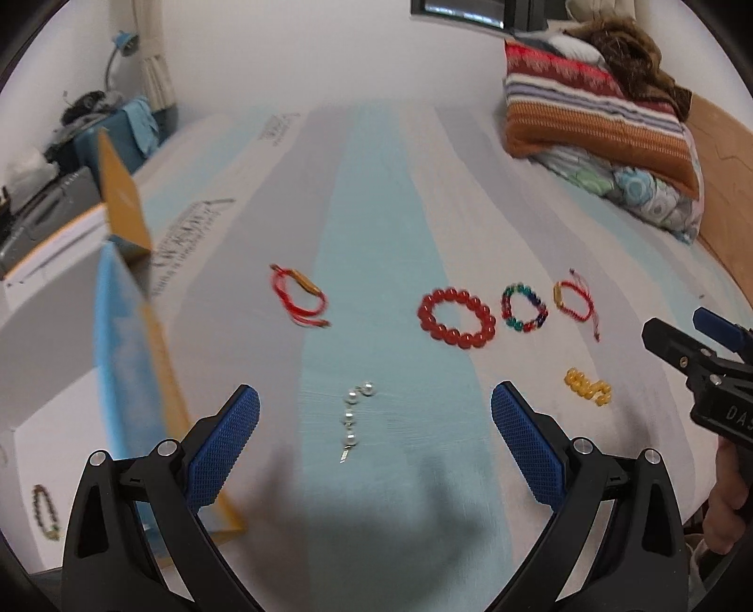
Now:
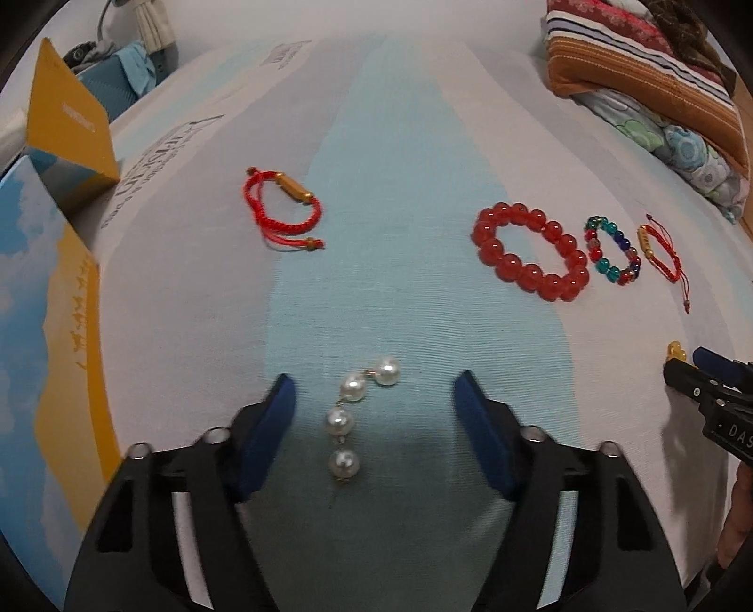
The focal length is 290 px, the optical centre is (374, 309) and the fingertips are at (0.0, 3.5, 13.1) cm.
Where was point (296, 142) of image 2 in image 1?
[301, 240]
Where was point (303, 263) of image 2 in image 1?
[319, 336]
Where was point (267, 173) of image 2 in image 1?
[286, 270]
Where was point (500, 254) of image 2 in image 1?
[433, 324]
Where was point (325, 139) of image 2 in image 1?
[323, 236]
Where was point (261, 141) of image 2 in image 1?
[275, 234]
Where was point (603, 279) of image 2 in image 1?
[509, 330]
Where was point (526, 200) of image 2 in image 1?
[459, 280]
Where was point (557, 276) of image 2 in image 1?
[470, 334]
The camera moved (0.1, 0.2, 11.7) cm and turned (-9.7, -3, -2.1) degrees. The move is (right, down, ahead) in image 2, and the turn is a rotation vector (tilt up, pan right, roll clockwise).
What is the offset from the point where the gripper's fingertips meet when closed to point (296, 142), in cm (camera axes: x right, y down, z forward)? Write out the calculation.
In image 1: (301, 240)
Lens distortion: too large to triangulate
Depth ≈ 23.0 cm
Right of the camera ≈ -7.2 cm
Down from the camera ≈ -15.4 cm
From the fingertips = (right, down, depth) - fingertips = (-7.2, -15.4, 23.0) - (0.0, 3.5, 13.1) = (-7.2, -18.9, 9.9) cm
Between the fingers? no
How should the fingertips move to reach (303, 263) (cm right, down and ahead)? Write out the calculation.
In image 1: (319, 336)
Lens distortion: small
With the camera's turn undone = (319, 336) rotated by (9.7, 3, 2.1) degrees = (335, 285)
Disparity in x = 335 - 303 = 32 px
Pixels from centre = 335 - 374 = -39 px
Depth = (focal length * move right - pixels from centre * move ahead) / disparity = (290 * 0.1 - (-39) * 11.7) / 32 = (29 - (-456.3)) / 32 = 485.3 / 32 = 15.2 cm
Right of the camera = (x - centre x) * depth / focal length = (303 - 374) * 15.2 / 290 = -3.7 cm
Down from the camera = (y - centre y) * depth / focal length = (263 - 309) * 15.2 / 290 = -2.4 cm
From the fingertips = (right, down, depth) - fingertips = (-3.7, -2.4, 15.2) - (0.0, 3.5, 13.1) = (-3.7, -5.9, 2.1) cm
Between the fingers? no
